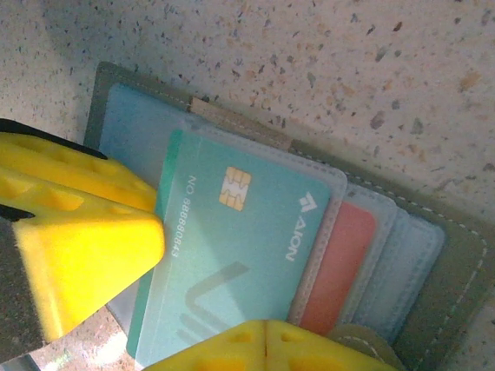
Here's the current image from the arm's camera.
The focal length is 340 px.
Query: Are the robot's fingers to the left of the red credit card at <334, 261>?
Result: Yes.
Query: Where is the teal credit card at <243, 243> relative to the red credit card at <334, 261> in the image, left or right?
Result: Left.
